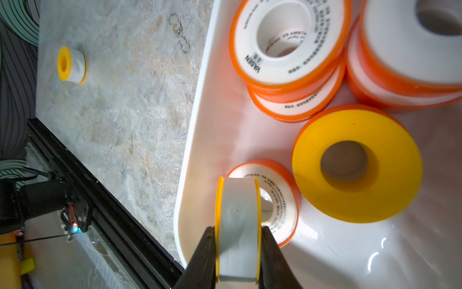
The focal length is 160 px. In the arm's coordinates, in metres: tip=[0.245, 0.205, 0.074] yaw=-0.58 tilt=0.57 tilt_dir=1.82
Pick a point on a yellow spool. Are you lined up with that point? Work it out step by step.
Yellow spool: pixel (364, 200)
Going straight down, the gripper lands at: (235, 235)
Error right in the image: about 0.064 m
Error up in the image: about 0.023 m
Image right, in the arm's axes = (cos(yaw), sin(yaw)) = (cos(-0.58), sin(-0.58)) = (0.836, -0.548)
Image up, in the arm's axes = (-sin(yaw), cos(yaw)) = (0.548, 0.836)
Move = error right * image right + error up * image up = 0.064 * (0.836, -0.548) + 0.023 * (0.548, 0.836) = (0.066, -0.016) m
Goal = tip + move = (0.245, 0.205) + (0.066, -0.016) = (0.311, 0.189) m
Distance to move = sqrt(0.066^2 + (-0.016)^2) = 0.068 m
Lined up (within 0.02 m)? 0.068 >= 0.02, so no
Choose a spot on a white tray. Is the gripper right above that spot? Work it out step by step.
White tray: pixel (405, 251)
Going straight down, the gripper lands at: (235, 235)
Error right in the image: about 0.102 m
Error up in the image: about -0.024 m
Image right, in the arm's axes = (cos(yaw), sin(yaw)) = (cos(-0.58), sin(-0.58)) = (0.836, -0.548)
Image up, in the arm's axes = (-sin(yaw), cos(yaw)) = (0.548, 0.836)
Move = error right * image right + error up * image up = 0.102 * (0.836, -0.548) + (-0.024) * (0.548, 0.836) = (0.072, -0.076) m
Goal = tip + move = (0.245, 0.205) + (0.072, -0.076) = (0.317, 0.129) m
Distance to move = sqrt(0.072^2 + (-0.076)^2) = 0.105 m
Lined up (within 0.02 m)? 0.105 >= 0.02, so no
